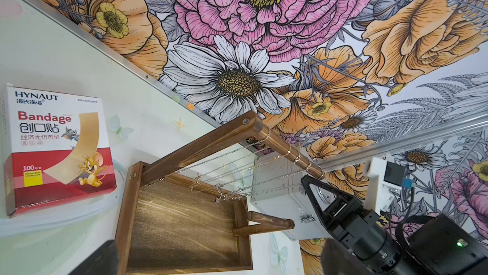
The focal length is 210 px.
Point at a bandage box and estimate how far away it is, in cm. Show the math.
Location: (59, 165)
Edge pixels: (53, 92), (61, 203)
Apparent span = sqrt((61 - 53)**2 + (203 - 92)**2) = 111 px
Physical span ~ 13.3 cm
Distance from the camera = focal length * physical span / apparent span = 210 * 13.3 / 111 = 25.2 cm
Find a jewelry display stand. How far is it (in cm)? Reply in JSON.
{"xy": [178, 234], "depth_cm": 38.8}
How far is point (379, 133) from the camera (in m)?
0.706
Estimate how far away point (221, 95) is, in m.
0.551
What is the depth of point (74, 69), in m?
0.349
